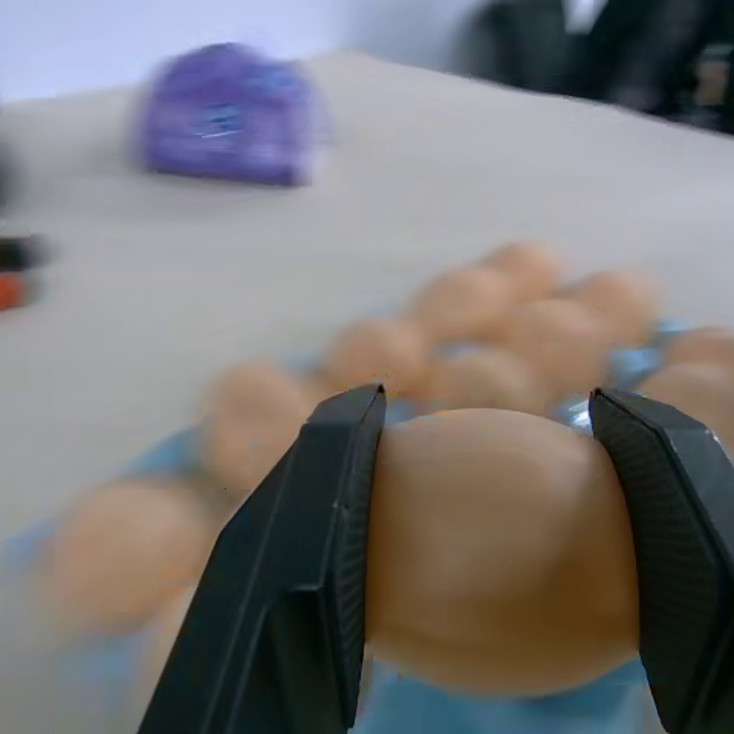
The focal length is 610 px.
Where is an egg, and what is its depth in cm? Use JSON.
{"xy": [502, 577], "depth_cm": 7.5}
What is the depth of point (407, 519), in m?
0.080
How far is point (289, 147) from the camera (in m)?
0.443
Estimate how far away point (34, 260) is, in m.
0.317
